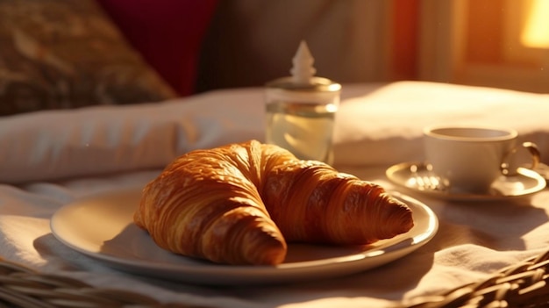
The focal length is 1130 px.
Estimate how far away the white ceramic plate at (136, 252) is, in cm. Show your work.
Edges: (50, 230), (437, 230)
Real span ≈ 27.0 cm
Span in pixels = 437 - 50 = 387 px
Distance from the camera = focal length × real span / span in pixels = 1130 × 27.0 / 387 = 78.8 cm
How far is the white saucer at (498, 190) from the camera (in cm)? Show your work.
Edges: (387, 178), (546, 186)
Real span ≈ 13.9 cm
Span in pixels = √((546 - 387)² + (186 - 178)²) = 159 px
Distance from the camera = focal length × real span / span in pixels = 1130 × 13.9 / 159 = 98.8 cm
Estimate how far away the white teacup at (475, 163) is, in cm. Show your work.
Edges: (424, 150), (516, 150)
Real span ≈ 7.8 cm
Span in pixels = 516 - 424 = 92 px
Distance from the camera = focal length × real span / span in pixels = 1130 × 7.8 / 92 = 95.8 cm
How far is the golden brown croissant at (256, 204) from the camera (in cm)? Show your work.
Edges: (138, 204), (413, 218)
Real span ≈ 19.2 cm
Span in pixels = √((413 - 138)² + (218 - 204)²) = 275 px
Distance from the camera = focal length × real span / span in pixels = 1130 × 19.2 / 275 = 78.9 cm
